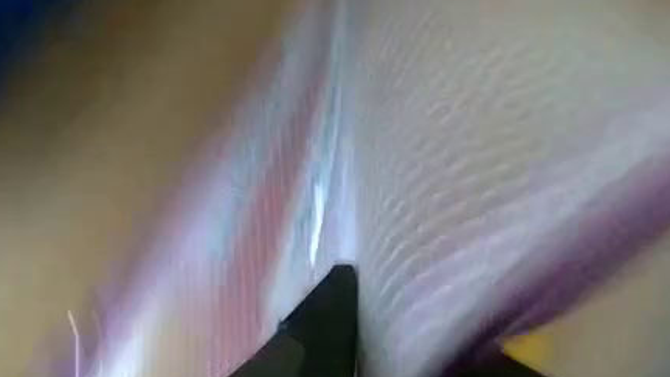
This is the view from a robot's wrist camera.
i need the depth for point 400,62
I need it in cm. Round it. Just the number.
Answer: 23
i need the depth for point 228,104
I need it in cm. Round it. Just the number.
Answer: 24
i need the depth for point 532,301
I need it in cm. Round it. Just the number.
Answer: 21
i need the depth for point 385,92
I need it in cm. Round it. Just the number.
Answer: 23
